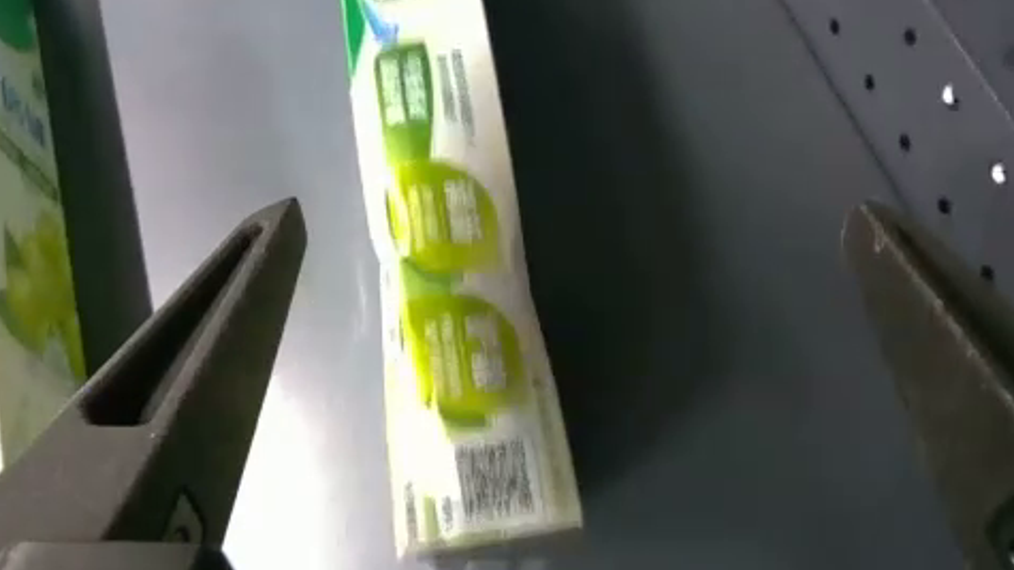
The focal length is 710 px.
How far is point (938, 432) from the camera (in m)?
0.094
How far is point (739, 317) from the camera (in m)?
0.222
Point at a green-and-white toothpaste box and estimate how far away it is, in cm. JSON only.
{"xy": [483, 479], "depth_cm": 14.6}
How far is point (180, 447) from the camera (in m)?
0.082
